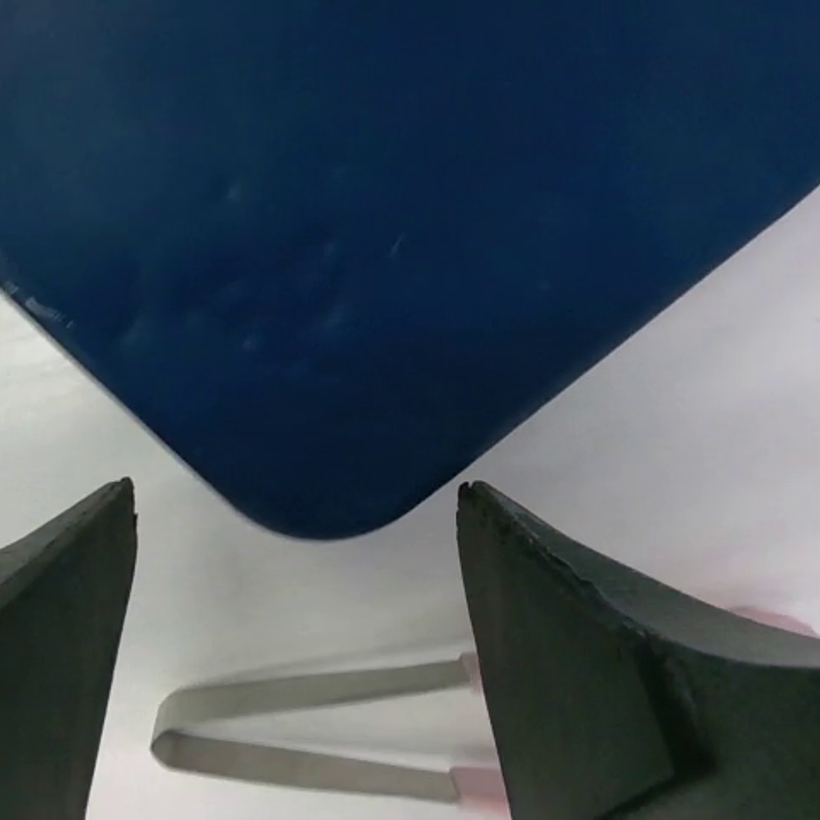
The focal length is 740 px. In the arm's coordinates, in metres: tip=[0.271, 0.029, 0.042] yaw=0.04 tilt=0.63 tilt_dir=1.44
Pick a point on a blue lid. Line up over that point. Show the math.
Blue lid: pixel (339, 214)
Where the gripper would land: (294, 495)
Error right in the image ≈ 0.003 m
Error up in the image ≈ 0.055 m
Image right, in the arm's axes = (cos(yaw), sin(yaw)) = (cos(0.04), sin(0.04)) = (0.999, 0.040)
Image up, in the arm's axes = (-sin(yaw), cos(yaw)) = (-0.040, 0.999)
Move = error right * image right + error up * image up = 0.003 * (0.999, 0.040) + 0.055 * (-0.040, 0.999) = (0.001, 0.055) m
New position = tip + move = (0.271, 0.029) + (0.001, 0.055) = (0.272, 0.084) m
Distance to move = sqrt(0.001^2 + 0.055^2) = 0.055 m
Lined up already (within 0.02 m)? 0.055 >= 0.02, so no
